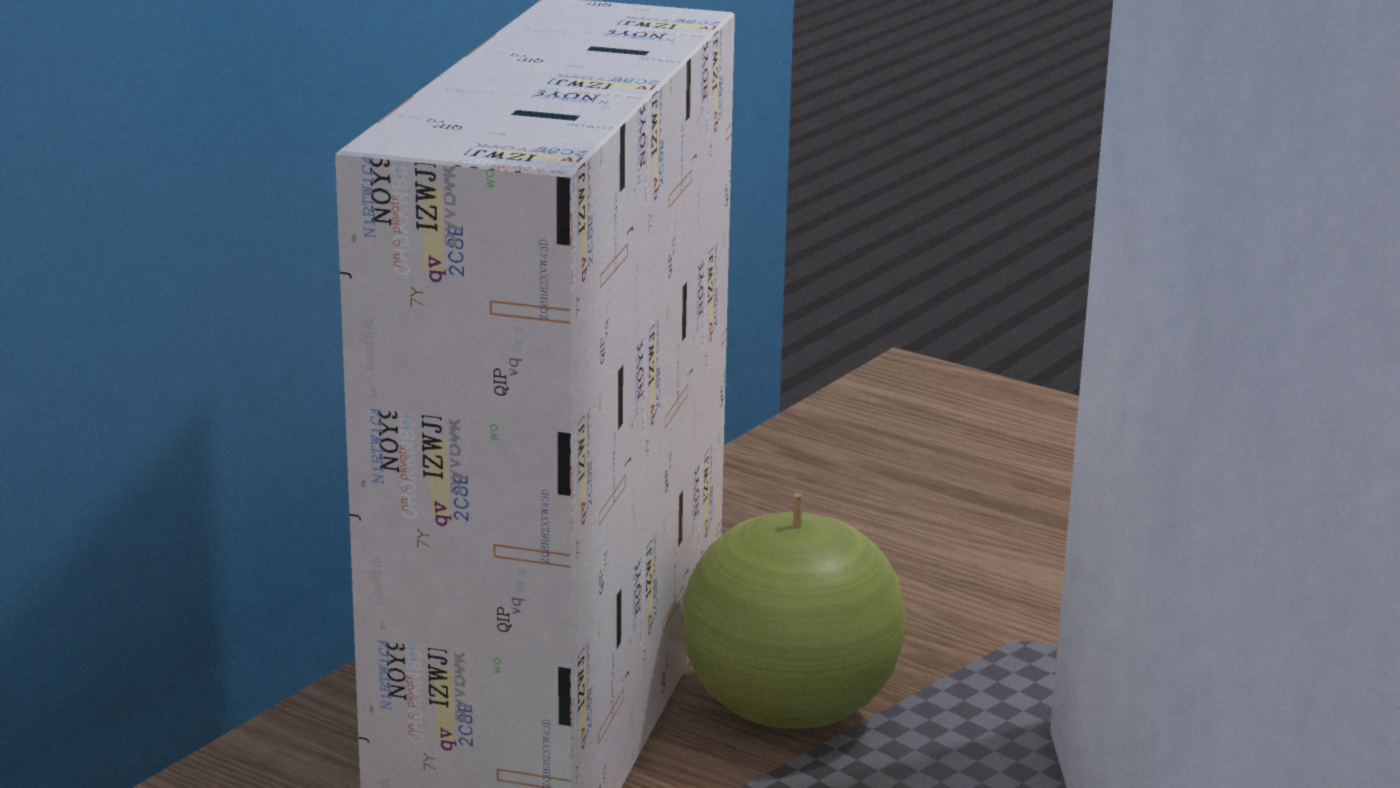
Q: Which lies at the greater depth: the point at column 1185, row 176 or the point at column 1033, row 179?
A: The point at column 1033, row 179
Q: How far does the camera sit from the point at column 752, row 677?
A: 0.704 metres
Q: What's the range from the camera to the point at column 425, row 732?
A: 0.650 metres
Q: How far is the point at column 659, row 669 from me, looking through this camera?
A: 0.729 metres
